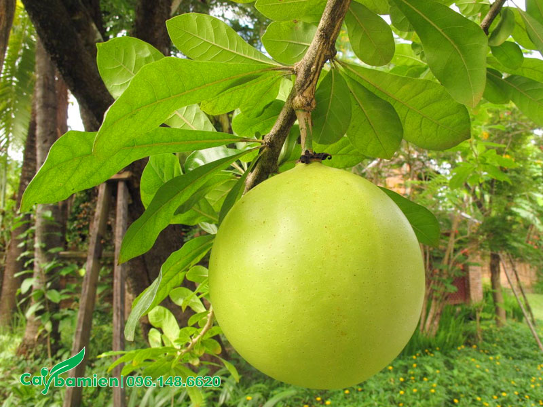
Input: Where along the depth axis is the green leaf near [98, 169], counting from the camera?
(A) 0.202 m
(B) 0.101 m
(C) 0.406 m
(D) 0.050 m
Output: C
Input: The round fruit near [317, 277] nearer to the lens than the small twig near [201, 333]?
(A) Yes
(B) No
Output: A
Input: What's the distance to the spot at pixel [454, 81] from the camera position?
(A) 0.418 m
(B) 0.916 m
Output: A
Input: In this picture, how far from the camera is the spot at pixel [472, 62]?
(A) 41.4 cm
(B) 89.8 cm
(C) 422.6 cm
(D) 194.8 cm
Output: A
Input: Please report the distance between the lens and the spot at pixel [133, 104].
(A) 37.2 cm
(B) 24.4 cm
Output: A
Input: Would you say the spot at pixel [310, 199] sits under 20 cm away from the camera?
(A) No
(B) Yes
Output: A
